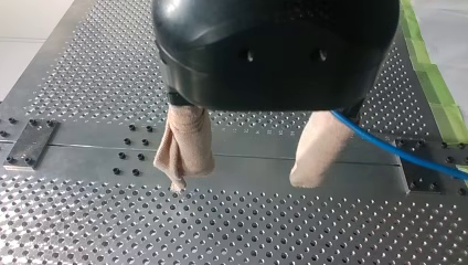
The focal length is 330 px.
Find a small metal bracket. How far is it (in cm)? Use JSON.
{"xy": [23, 158], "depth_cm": 53.2}
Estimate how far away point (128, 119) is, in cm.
59.4
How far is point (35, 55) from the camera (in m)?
0.701
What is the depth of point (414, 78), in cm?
66.6
